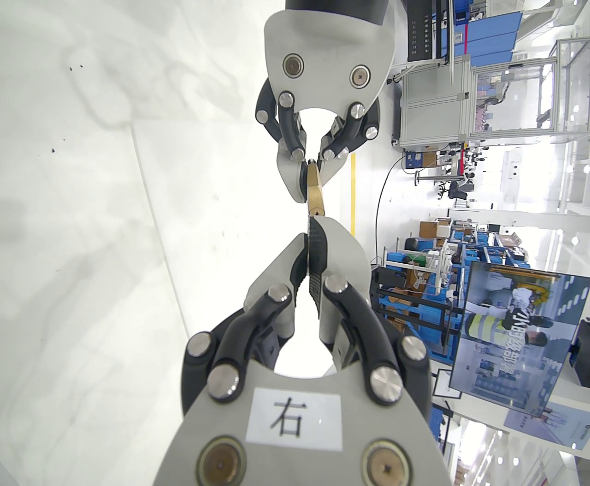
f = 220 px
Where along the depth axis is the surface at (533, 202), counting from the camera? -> 495.9 centimetres.
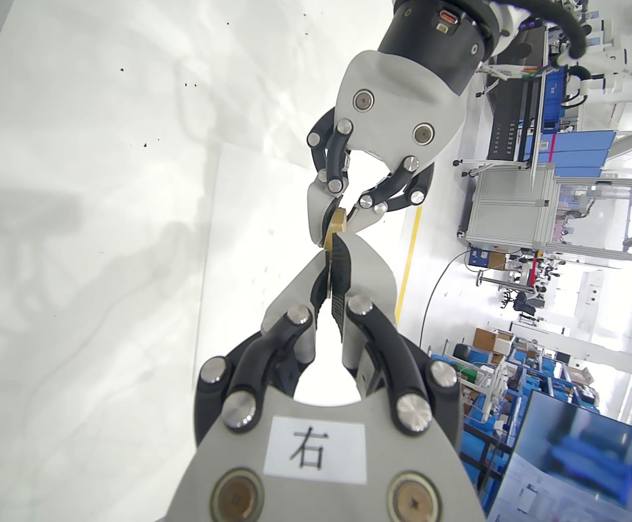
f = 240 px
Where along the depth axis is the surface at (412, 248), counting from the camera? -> 216.3 centimetres.
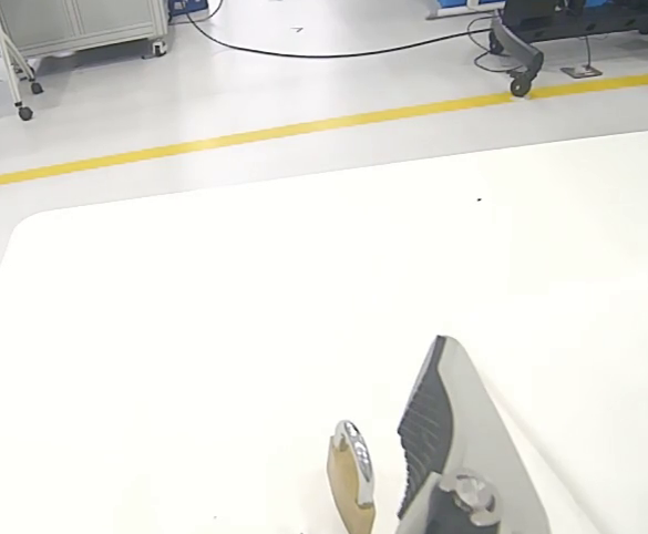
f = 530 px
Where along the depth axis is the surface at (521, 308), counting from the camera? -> 40.0 centimetres.
